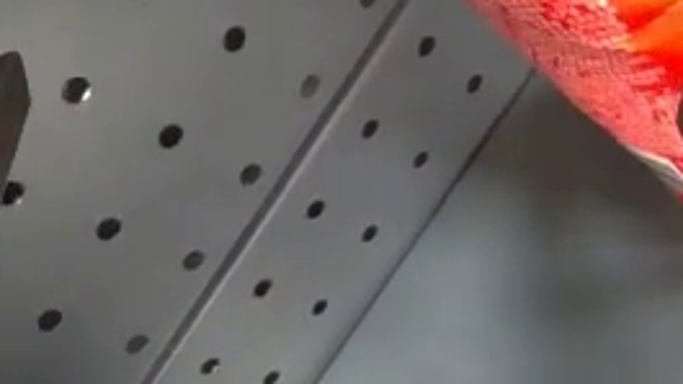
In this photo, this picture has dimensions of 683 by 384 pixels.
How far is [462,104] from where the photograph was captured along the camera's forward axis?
0.223 m

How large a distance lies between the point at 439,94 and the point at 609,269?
58 mm

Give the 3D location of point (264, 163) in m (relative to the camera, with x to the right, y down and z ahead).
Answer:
(-0.018, -0.007, 0.194)

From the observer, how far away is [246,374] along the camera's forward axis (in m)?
0.226

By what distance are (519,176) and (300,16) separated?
0.267 feet

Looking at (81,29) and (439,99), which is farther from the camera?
(439,99)

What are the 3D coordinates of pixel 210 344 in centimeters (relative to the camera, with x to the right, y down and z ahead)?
(-3.3, 3.7, 21.3)

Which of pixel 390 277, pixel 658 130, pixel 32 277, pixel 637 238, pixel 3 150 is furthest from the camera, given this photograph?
pixel 390 277

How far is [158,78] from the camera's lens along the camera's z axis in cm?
16.9

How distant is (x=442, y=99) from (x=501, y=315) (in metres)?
0.057

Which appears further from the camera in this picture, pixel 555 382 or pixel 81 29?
pixel 555 382

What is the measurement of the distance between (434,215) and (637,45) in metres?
0.127

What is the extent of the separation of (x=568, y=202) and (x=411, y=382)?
0.062 m

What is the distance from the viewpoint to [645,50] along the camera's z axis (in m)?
0.119

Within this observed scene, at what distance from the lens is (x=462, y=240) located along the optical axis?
0.235 metres

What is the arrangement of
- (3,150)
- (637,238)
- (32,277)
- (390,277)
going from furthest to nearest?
1. (390,277)
2. (637,238)
3. (32,277)
4. (3,150)

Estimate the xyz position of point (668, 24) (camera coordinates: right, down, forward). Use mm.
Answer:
(43, -22, 114)

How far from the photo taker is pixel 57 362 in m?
0.188

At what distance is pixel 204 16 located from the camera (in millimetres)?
168

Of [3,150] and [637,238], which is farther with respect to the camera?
[637,238]

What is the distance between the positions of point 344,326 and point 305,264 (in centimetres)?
3.0

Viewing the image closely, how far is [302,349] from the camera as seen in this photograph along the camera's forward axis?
0.767ft

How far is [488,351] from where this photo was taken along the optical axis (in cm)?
22.1
